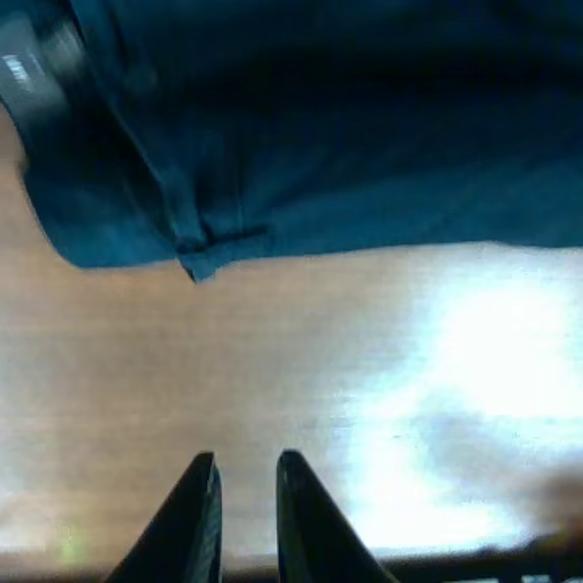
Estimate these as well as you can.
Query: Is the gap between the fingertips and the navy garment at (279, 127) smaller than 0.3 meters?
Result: Yes
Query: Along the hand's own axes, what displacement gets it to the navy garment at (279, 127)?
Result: Right by 0.013 meters, up by 0.031 meters and forward by 0.199 meters
